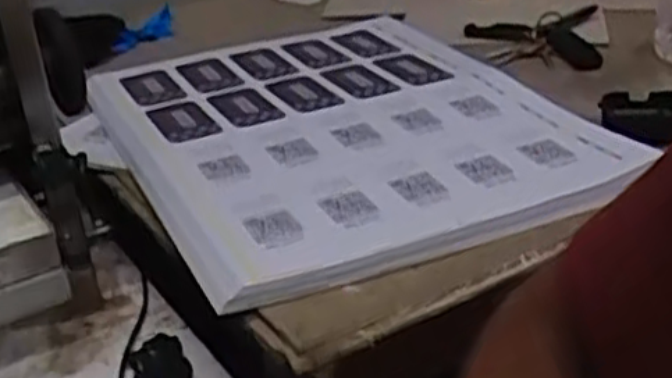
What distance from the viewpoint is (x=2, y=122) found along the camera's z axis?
631mm

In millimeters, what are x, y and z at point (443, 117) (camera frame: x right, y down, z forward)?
(88, -59, 738)

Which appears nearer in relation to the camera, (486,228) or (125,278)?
(486,228)

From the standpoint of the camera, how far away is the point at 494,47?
0.94 m

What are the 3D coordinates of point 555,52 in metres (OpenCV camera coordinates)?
(0.220, -0.137, 0.894)

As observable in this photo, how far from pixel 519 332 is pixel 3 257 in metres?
0.34

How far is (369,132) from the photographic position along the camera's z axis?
0.71 metres

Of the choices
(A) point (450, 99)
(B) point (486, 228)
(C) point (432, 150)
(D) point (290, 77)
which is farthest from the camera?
(D) point (290, 77)

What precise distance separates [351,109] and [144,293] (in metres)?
0.23

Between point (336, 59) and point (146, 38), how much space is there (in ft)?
0.88

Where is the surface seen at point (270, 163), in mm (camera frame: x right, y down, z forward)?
(-49, -19, 683)

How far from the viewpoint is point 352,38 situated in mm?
950

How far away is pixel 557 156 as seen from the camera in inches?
26.15

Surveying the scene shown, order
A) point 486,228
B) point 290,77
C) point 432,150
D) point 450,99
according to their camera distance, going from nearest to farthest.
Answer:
point 486,228
point 432,150
point 450,99
point 290,77

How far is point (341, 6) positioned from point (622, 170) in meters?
0.54

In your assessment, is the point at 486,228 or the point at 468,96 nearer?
the point at 486,228

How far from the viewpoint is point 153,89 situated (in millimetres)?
854

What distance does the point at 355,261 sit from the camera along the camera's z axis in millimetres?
561

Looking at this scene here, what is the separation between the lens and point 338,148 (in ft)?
2.28

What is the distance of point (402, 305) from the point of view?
1.756ft

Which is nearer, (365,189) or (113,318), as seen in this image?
(365,189)

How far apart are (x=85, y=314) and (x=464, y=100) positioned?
35.5 cm

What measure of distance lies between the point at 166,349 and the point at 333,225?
15.1cm
